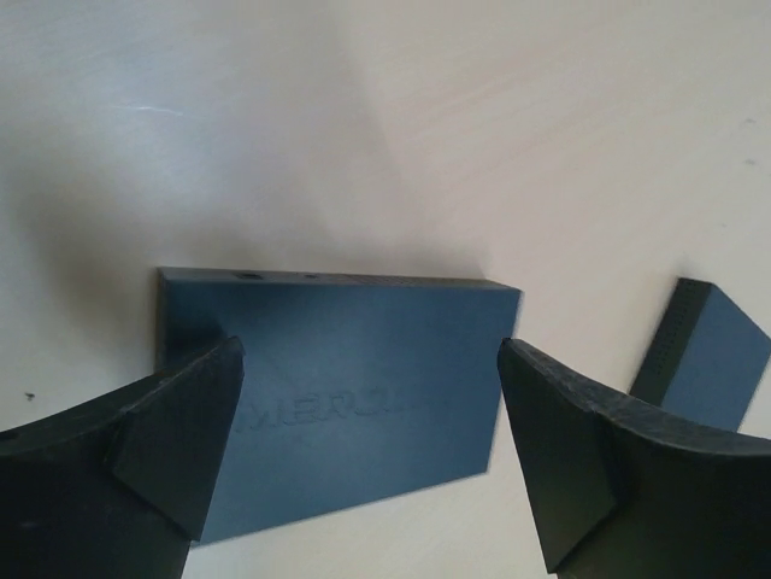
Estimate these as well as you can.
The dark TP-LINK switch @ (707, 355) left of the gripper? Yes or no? No
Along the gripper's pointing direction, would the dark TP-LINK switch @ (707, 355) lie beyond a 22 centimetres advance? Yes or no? No
